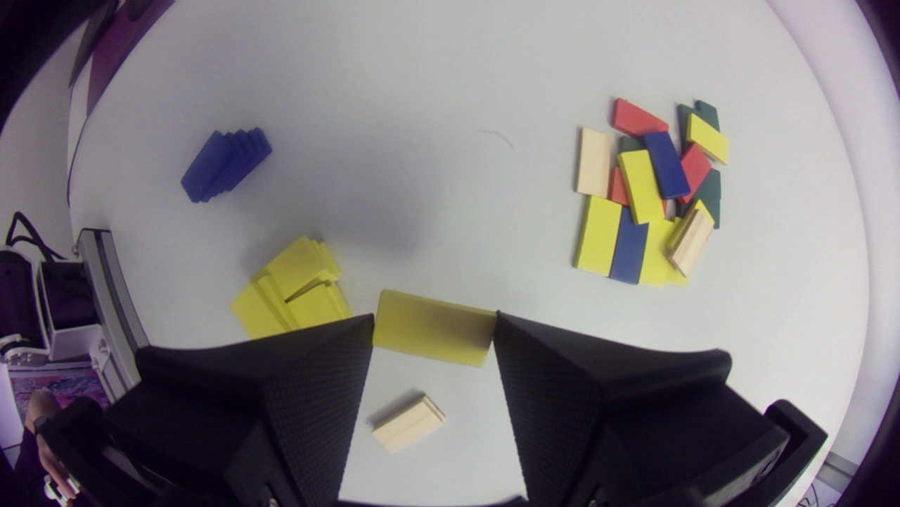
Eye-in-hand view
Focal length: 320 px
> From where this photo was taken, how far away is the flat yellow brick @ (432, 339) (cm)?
13.3 centimetres.
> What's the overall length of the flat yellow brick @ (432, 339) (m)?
0.050 metres.
